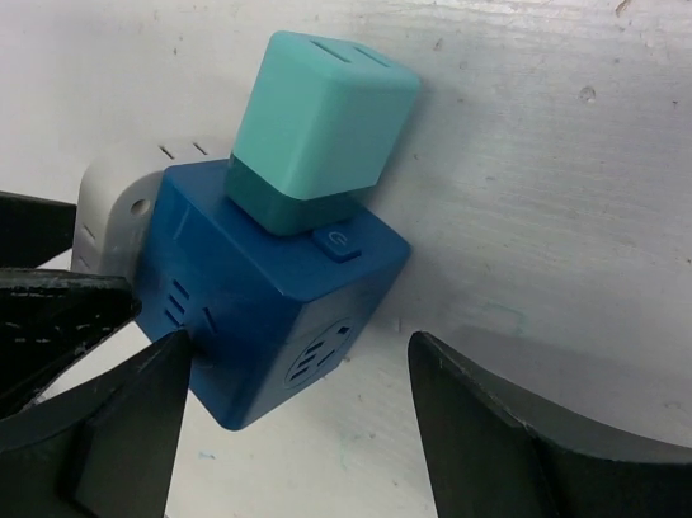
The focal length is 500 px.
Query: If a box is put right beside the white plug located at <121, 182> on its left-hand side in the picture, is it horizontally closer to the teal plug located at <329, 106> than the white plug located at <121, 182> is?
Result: no
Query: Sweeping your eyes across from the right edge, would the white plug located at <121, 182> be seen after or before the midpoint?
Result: after
